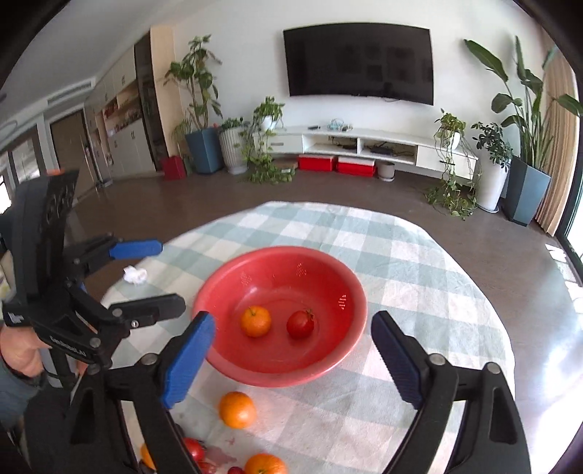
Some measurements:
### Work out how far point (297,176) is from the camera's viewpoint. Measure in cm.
201.8

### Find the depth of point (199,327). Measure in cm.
9.5

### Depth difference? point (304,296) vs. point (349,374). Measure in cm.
9.2

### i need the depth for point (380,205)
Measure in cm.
148.0

